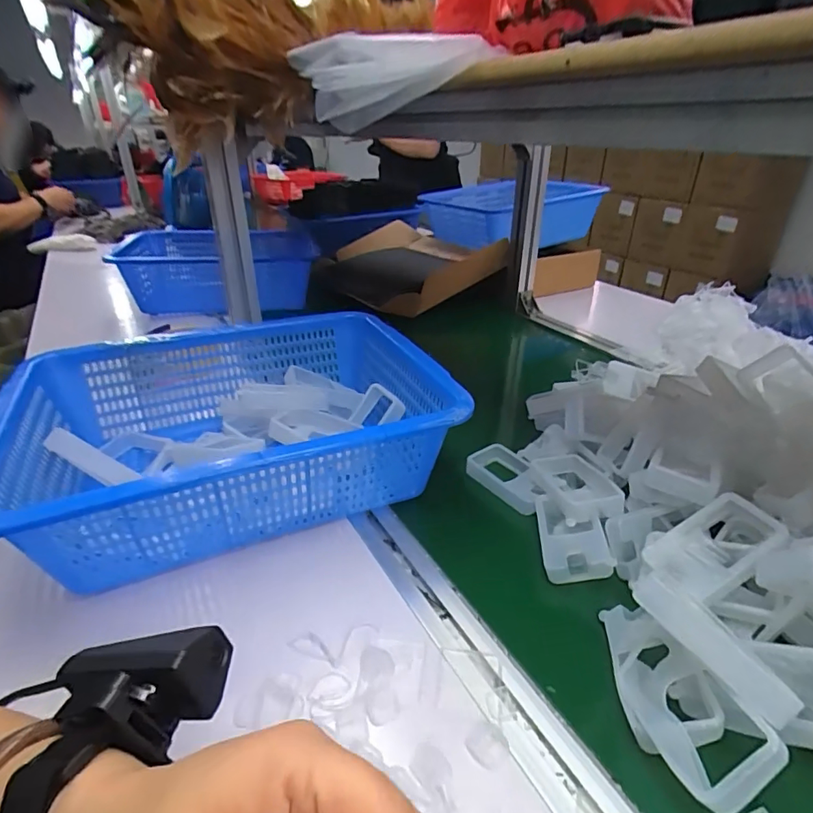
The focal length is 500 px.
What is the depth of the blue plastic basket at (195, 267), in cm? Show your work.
Edge pixels: (103, 260), (312, 264)
Actual size: about 45.4 cm
Size in the image = sqrt((312 - 103)^2 + (264 - 260)^2) = 209 px
Depth = focal length * actual size / size in the image = 500 * 45.4 / 209 = 108.6 cm
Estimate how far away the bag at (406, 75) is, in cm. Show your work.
Edge pixels: (316, 120), (487, 42)
Actual size: about 16.8 cm
Size in the image = sqrt((487 - 316)^2 + (120 - 42)^2) = 188 px
Depth = focal length * actual size / size in the image = 500 * 16.8 / 188 = 44.7 cm
